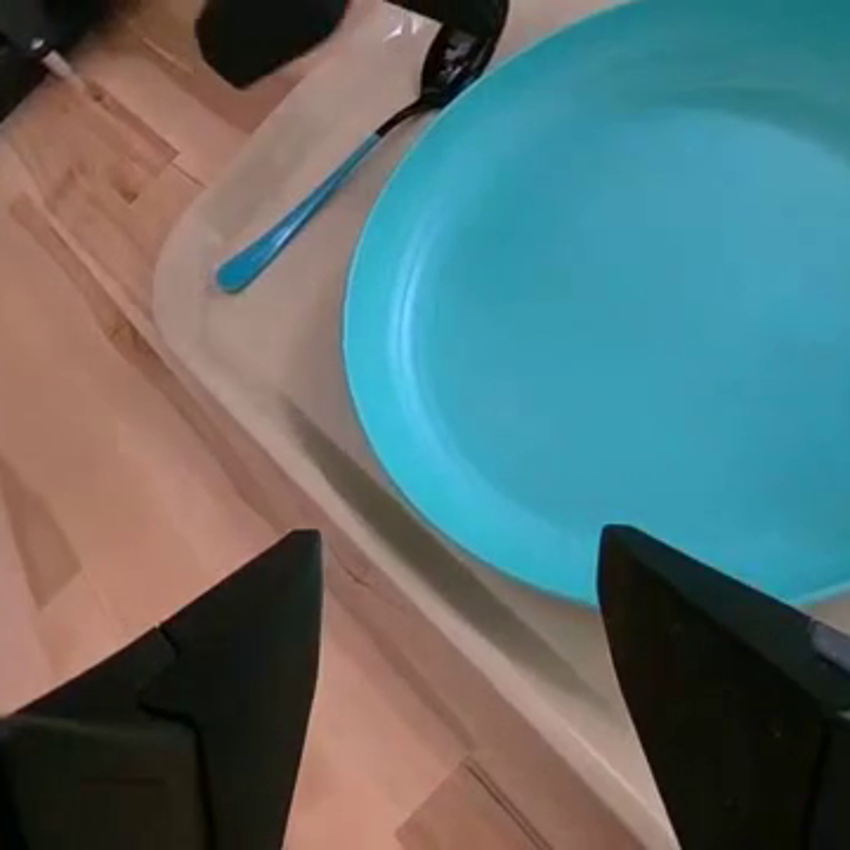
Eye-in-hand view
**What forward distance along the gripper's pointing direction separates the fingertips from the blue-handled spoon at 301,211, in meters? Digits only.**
0.315

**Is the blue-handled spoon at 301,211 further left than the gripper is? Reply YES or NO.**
YES

